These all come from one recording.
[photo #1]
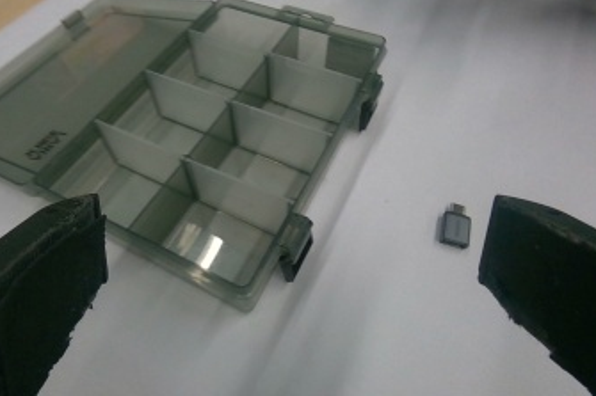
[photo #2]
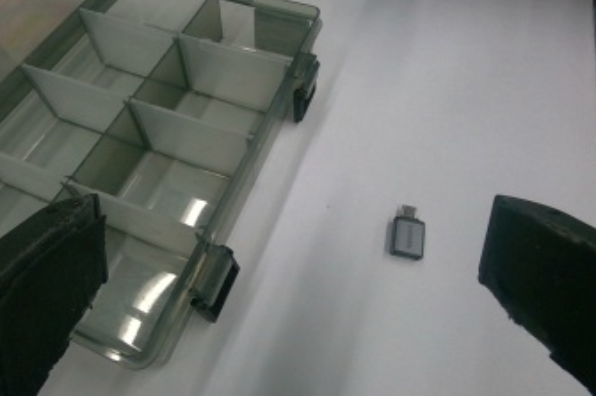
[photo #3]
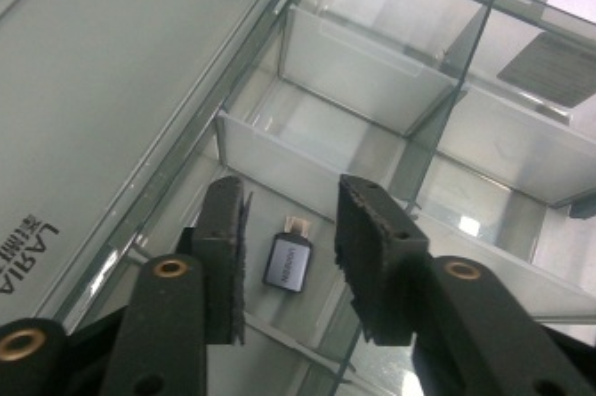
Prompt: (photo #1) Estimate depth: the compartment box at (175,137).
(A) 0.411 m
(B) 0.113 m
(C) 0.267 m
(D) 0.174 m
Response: (C)

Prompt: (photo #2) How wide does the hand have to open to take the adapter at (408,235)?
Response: 0.015 m

